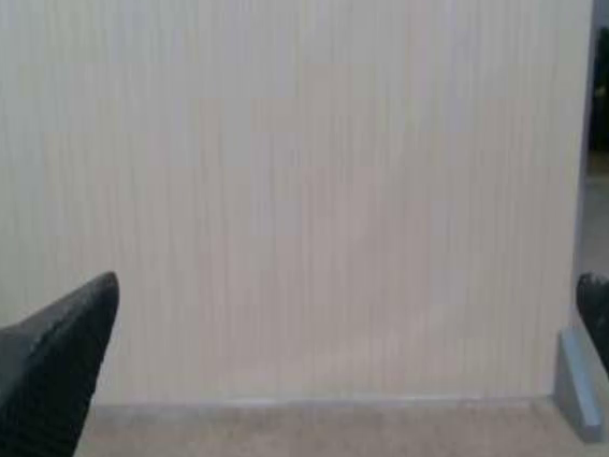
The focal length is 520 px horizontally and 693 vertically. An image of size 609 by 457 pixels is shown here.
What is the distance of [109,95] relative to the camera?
3.075ft

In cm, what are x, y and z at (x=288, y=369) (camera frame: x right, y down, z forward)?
(-3.3, 21.0, 102.9)

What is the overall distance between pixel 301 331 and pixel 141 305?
1.027 ft

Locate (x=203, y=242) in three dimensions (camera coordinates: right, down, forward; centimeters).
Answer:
(-19.1, 2.1, 98.5)

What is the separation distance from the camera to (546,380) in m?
1.02

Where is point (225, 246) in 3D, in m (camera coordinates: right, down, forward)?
(-0.150, 0.027, 0.986)

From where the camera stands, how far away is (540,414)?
0.97 m

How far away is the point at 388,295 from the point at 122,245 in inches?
20.02

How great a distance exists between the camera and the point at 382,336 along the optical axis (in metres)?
1.01

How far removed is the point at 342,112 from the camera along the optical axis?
937 millimetres

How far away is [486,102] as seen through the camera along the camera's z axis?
0.93 meters

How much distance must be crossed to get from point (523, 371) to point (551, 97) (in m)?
0.40

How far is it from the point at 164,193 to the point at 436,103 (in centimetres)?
50.4

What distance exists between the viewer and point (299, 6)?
2.971 ft

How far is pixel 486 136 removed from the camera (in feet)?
3.09

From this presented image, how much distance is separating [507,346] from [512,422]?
0.376 ft

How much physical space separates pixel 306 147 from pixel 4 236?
58.5cm

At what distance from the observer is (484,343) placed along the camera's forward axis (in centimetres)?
101.3
